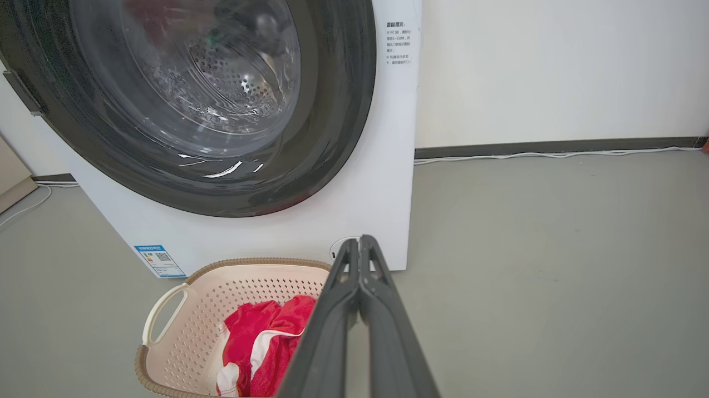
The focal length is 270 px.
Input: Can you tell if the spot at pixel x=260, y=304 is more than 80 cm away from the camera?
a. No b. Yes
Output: a.
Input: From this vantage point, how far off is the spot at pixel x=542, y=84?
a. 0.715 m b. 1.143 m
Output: a.
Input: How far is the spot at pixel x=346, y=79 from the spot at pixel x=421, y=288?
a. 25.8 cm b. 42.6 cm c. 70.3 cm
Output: b.
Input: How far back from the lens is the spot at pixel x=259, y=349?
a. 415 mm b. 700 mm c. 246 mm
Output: a.
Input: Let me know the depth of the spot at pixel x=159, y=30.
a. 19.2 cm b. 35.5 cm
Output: b.
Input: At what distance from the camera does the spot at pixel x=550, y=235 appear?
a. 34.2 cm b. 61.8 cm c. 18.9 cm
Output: b.
